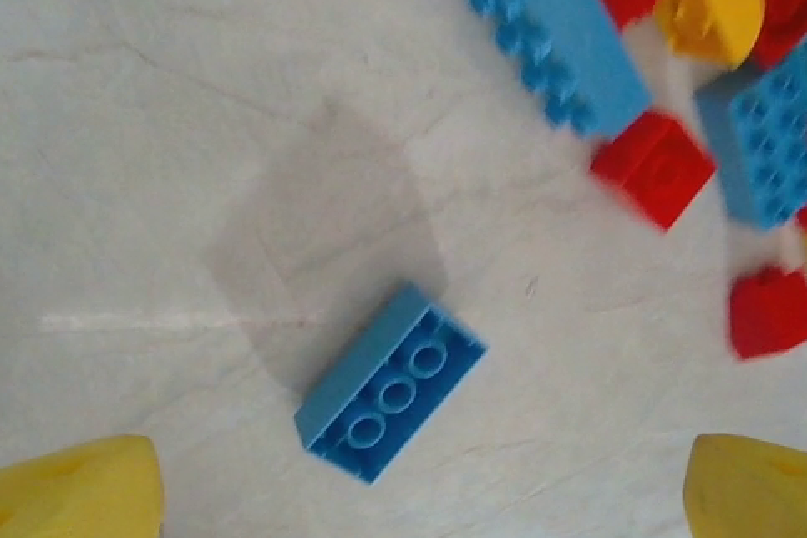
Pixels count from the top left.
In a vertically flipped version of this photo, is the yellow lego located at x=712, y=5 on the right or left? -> Right.
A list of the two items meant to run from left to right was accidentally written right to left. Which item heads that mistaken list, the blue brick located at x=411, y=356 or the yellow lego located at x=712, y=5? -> The yellow lego.
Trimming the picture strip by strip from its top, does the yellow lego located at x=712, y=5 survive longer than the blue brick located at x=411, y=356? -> No.
